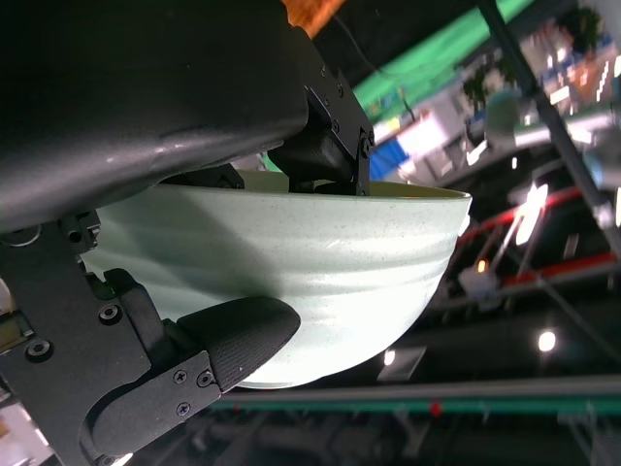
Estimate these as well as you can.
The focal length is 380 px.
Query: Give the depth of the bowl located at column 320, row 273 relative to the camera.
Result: ~0.12 m.
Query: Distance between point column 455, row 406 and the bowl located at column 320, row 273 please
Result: ~4.30 m.
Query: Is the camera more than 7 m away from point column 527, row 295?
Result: No.
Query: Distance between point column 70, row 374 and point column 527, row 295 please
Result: ~4.80 m.
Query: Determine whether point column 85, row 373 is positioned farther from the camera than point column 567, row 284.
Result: No.
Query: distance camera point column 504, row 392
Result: ~3.62 m.
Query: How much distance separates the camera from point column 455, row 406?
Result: ~3.81 m.
